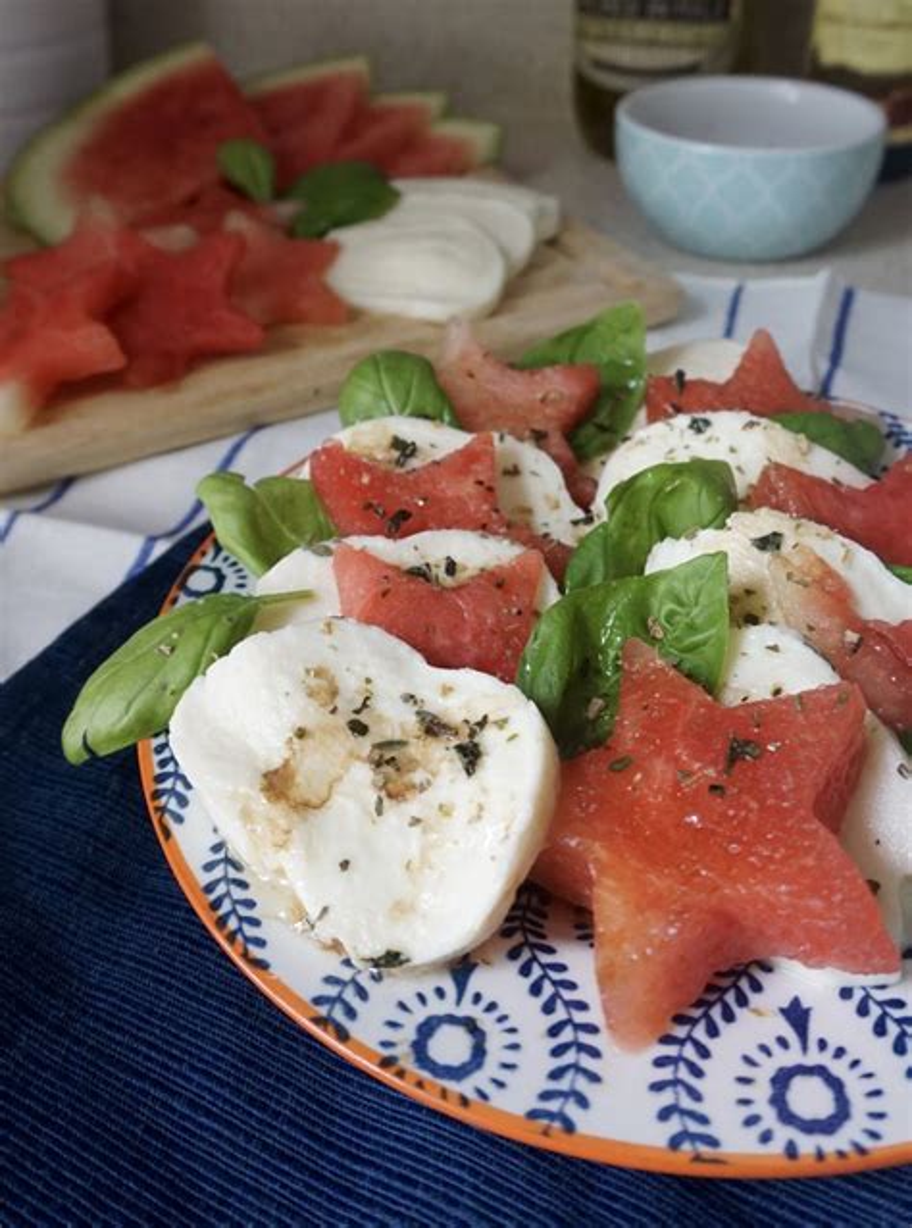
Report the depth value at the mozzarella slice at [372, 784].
From where the picture was taken, the mozzarella slice at [372, 784] is about 0.398 m away.
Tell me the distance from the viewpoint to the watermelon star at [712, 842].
The picture puts the watermelon star at [712, 842] at a depth of 0.387 m.
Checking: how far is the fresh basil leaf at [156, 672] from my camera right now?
The distance from the camera to the fresh basil leaf at [156, 672] is 0.427 m.
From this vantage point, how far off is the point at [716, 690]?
The z-distance from the camera to the point at [716, 690] is 0.410 m.
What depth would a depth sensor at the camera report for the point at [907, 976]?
The point at [907, 976] is at a depth of 0.386 m.
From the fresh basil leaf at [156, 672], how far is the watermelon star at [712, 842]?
The Euclidean distance from the fresh basil leaf at [156, 672] to the watermelon star at [712, 842] measures 0.115 m.
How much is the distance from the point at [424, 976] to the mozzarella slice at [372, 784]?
The real-world distance between the point at [424, 976] and the mozzarella slice at [372, 784] is approximately 0.036 m.
